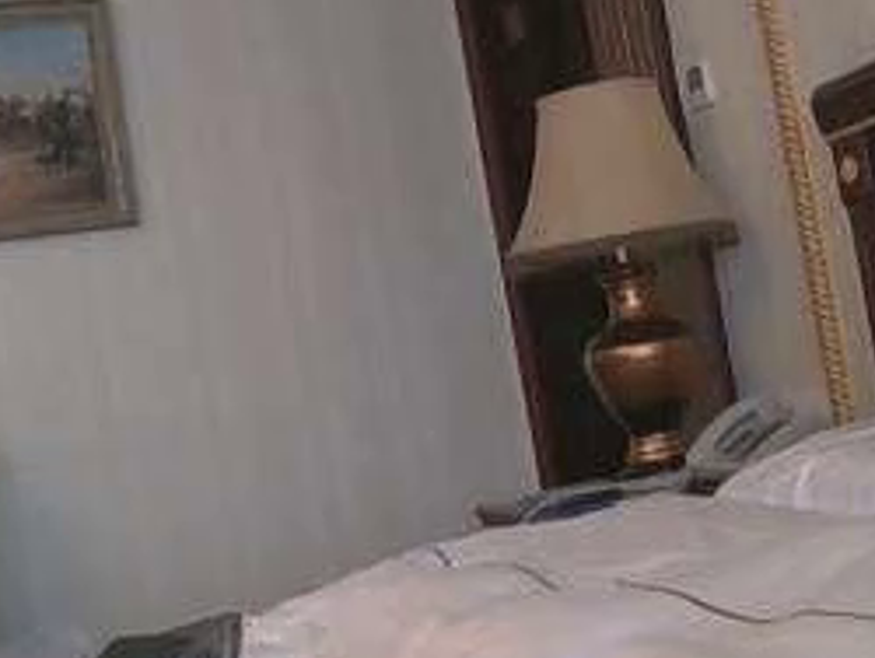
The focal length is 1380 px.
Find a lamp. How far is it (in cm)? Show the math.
Pixel: (614, 197)
Edges: (541, 99), (695, 382)
Apparent size = sqrt((695 - 541)^2 + (382 - 99)^2) = 322 px
Real size: about 60.0 cm
Distance from the camera = focal length * real size / apparent size = 1380 * 60.0 / 322 = 257.1 cm
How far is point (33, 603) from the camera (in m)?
3.397
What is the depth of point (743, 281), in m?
2.618
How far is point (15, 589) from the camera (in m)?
3.386
